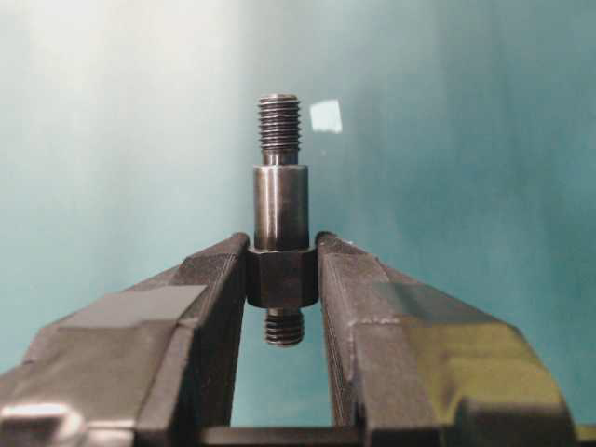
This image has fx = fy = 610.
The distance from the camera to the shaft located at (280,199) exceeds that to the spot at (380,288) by 4.8 centimeters.
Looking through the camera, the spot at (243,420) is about 18.3 centimeters away.
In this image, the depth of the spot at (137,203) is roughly 20.5 centimeters.
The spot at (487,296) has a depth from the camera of 18.7 centimeters.
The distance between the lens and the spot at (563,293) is 18.5 centimeters.
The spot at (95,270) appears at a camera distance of 19.9 centimeters.
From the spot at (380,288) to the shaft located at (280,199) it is 5.4 centimeters.
